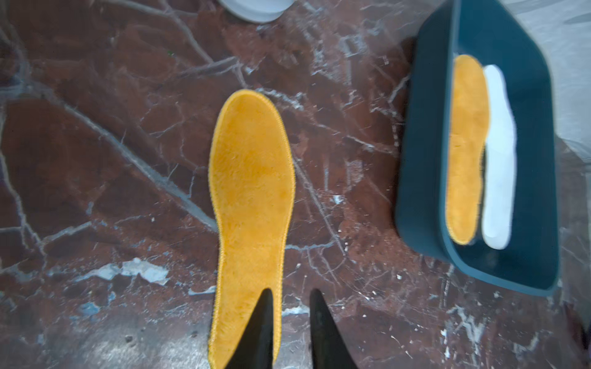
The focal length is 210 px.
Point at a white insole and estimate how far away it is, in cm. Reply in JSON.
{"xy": [501, 139], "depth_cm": 28.8}
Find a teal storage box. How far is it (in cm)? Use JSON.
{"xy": [472, 27], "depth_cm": 30.9}
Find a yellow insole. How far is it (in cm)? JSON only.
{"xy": [251, 165], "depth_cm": 19.2}
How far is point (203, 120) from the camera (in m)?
0.184
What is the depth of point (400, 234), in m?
0.248
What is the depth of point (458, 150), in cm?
23.1
